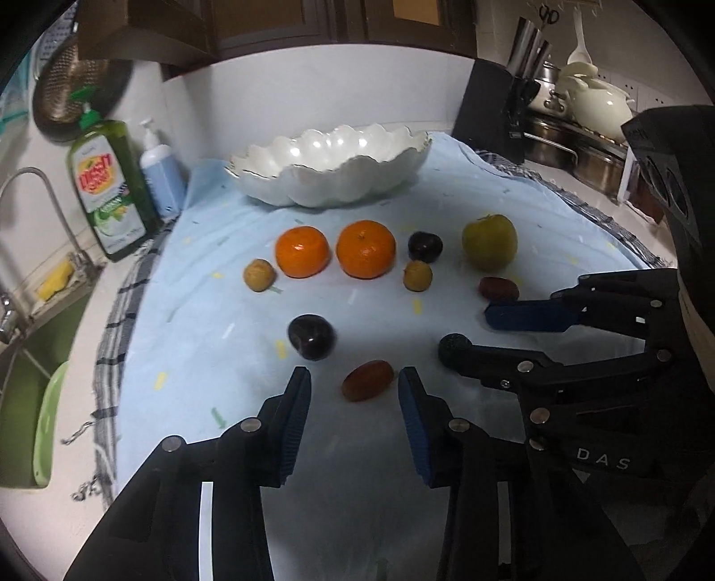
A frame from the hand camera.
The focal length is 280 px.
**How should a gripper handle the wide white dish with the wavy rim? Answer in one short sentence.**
Hold it gently and keep it level, as its thin wavy rim could chip.

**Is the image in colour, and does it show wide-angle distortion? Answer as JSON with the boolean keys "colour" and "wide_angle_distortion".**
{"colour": true, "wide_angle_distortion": true}

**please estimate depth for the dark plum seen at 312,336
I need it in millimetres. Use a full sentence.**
The distance between the lens and the dark plum seen at 312,336 is 156 mm.

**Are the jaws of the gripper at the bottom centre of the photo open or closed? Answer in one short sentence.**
The jaws are open, with a gap between them.

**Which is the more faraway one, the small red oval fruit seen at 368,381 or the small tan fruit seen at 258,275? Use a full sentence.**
When the small red oval fruit seen at 368,381 and the small tan fruit seen at 258,275 are compared by camera distance, the farther is the small tan fruit.

